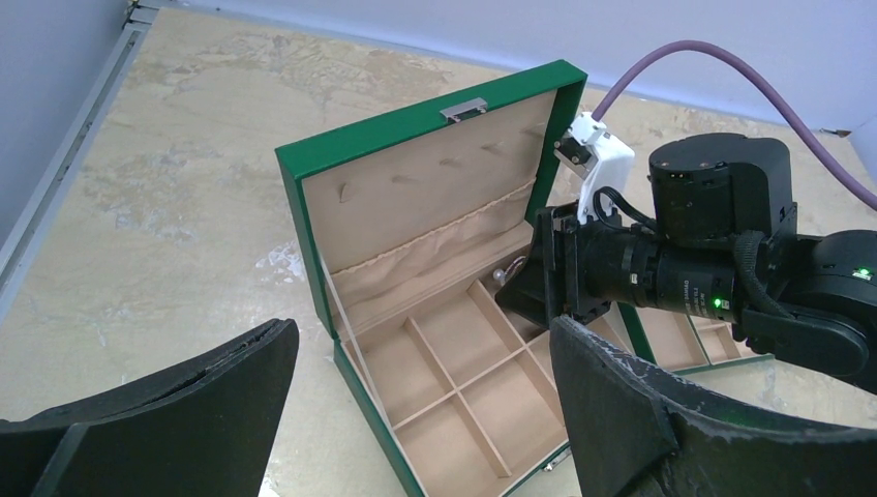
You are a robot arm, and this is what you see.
L/R offset to the green jewelry box at (418, 185) from the tips?
Left by 1.2 centimetres
How much space is there between your fingertips and the lid at (391, 175)?
16.9 centimetres
How far away along the pointing direction is the green jewelry box at (418, 185) from the gripper fingertips?
17.2 centimetres
